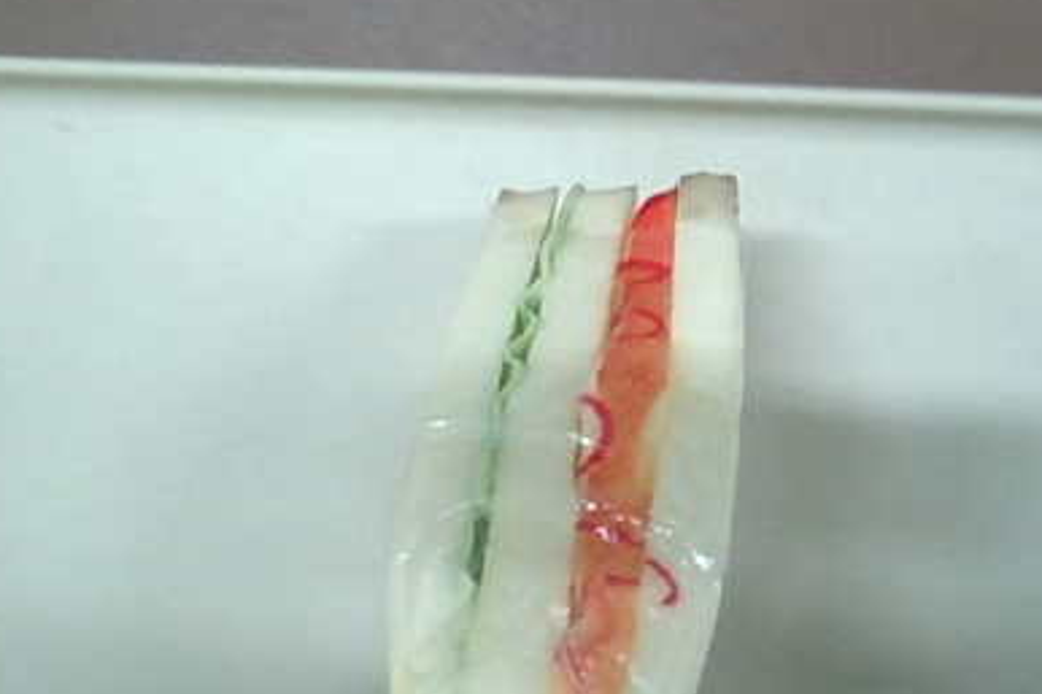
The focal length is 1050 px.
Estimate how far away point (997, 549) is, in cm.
25.6
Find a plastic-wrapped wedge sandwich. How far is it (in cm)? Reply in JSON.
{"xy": [570, 482], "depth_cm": 14.6}
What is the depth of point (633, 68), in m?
0.236
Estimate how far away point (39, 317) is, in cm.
25.4
